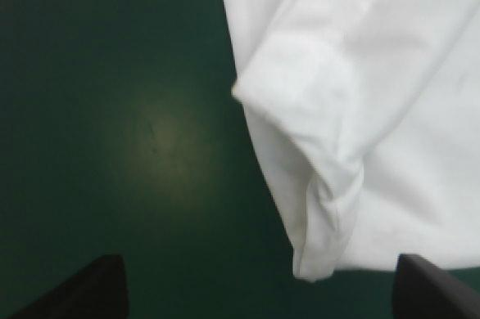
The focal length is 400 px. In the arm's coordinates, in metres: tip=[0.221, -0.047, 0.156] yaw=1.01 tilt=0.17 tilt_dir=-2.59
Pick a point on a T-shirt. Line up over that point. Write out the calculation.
T-shirt: pixel (382, 104)
Where the gripper would land: (282, 209)
Error right in the image ~ 0.038 m
Error up in the image ~ 0.047 m
Image right, in the arm's axes = (cos(yaw), sin(yaw)) = (cos(1.01), sin(1.01)) = (0.532, 0.847)
Image up, in the arm's axes = (-sin(yaw), cos(yaw)) = (-0.847, 0.532)
Move = error right * image right + error up * image up = 0.038 * (0.532, 0.847) + 0.047 * (-0.847, 0.532) = (-0.020, 0.057) m
Target = tip + move = (0.221, -0.047) + (-0.020, 0.057) = (0.201, 0.010) m
Length of the move = sqrt((-0.020)**2 + 0.057**2) = 0.060 m
Already lined up (within 0.02 m)? 0.060 >= 0.02, so no
